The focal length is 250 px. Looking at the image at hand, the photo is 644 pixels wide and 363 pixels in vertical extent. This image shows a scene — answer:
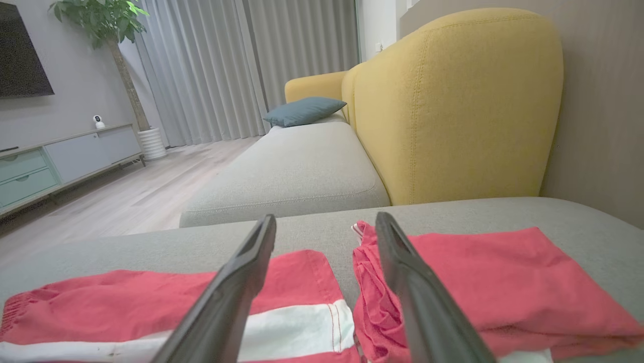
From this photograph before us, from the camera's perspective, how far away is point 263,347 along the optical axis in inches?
7.42

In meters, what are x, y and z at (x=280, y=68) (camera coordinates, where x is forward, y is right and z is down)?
(3.423, -0.569, -1.851)

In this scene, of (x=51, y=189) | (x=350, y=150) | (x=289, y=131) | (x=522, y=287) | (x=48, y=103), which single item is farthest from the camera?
(x=48, y=103)

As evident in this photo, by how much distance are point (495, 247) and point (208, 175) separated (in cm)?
226.2

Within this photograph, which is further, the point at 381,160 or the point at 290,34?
the point at 290,34

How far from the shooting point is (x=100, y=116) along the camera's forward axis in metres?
2.670

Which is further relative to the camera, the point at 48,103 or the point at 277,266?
the point at 48,103

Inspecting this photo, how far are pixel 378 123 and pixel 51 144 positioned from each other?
2.557m

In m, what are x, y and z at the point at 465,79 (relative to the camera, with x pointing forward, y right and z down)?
(0.435, 0.255, -0.217)

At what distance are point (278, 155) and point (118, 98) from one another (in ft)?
10.755

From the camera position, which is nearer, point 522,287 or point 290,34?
point 522,287

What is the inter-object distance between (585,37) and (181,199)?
75.82 inches

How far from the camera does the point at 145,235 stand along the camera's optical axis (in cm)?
46.2

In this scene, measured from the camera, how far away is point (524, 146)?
1.566 feet

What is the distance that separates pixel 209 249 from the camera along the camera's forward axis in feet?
1.205

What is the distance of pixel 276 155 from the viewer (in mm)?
879

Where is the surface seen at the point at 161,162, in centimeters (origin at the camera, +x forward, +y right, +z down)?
(293.9, -192.2, -46.8)

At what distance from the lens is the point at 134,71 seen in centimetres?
317.6

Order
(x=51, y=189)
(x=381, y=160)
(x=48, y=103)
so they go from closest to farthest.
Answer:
(x=381, y=160) < (x=51, y=189) < (x=48, y=103)

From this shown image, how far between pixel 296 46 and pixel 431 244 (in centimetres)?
376.8

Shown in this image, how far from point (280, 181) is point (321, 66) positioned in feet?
10.773

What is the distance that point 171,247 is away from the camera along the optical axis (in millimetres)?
395

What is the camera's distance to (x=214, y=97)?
356.5cm
